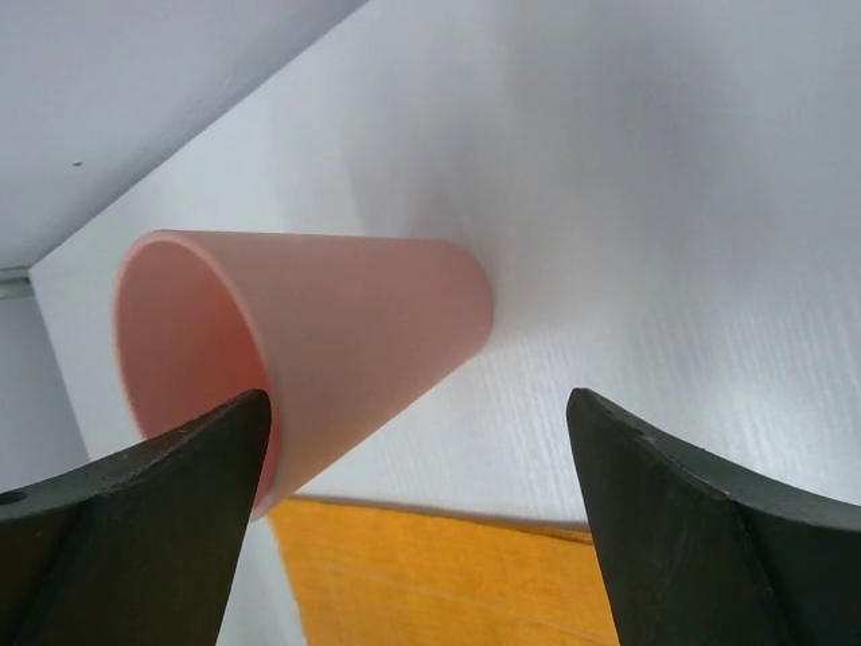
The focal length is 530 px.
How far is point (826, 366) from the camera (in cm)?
16.6
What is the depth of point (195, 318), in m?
0.187
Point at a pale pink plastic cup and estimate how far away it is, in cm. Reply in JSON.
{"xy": [345, 326], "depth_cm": 15.0}
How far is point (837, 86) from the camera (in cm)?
15.2
